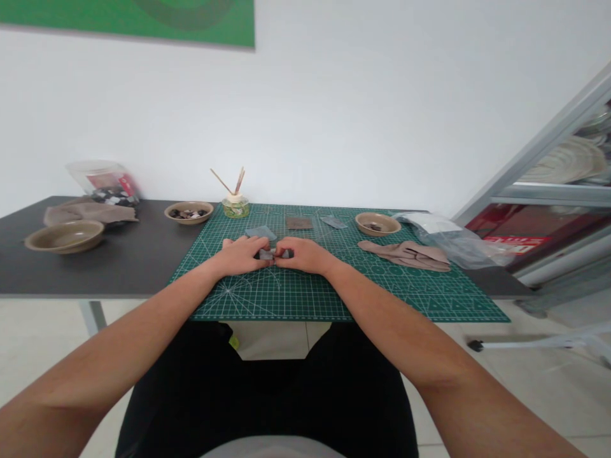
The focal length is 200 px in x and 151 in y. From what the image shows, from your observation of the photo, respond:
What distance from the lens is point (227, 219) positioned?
52.9 centimetres

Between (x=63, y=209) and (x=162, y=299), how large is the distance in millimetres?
439

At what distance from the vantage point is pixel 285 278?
14.87 inches

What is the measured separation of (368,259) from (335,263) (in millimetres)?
126

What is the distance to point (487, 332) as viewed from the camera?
1114mm

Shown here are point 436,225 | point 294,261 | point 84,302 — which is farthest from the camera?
point 84,302

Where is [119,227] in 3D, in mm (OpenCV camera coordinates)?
(-446, -4, 439)

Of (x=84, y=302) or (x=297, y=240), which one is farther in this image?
(x=84, y=302)

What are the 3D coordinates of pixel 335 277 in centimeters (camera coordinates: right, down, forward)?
(5.0, 11.1, 34.6)

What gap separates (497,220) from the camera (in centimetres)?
152.9

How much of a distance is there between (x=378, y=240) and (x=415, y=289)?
6.85 inches

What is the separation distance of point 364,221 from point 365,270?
20.4cm

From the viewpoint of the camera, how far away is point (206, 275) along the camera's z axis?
30.5cm

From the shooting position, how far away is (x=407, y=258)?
1.482 feet

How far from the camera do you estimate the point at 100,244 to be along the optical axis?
1.274 ft

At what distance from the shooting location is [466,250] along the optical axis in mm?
505

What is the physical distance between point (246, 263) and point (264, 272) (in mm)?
59

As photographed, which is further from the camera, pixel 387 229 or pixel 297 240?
pixel 387 229

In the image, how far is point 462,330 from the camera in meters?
1.130

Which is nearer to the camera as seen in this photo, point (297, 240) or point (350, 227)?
point (297, 240)

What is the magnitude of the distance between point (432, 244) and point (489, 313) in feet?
0.642

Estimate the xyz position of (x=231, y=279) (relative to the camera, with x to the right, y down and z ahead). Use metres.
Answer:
(-0.138, 0.126, 0.359)

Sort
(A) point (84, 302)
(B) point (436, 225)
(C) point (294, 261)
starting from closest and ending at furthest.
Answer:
(C) point (294, 261) < (B) point (436, 225) < (A) point (84, 302)
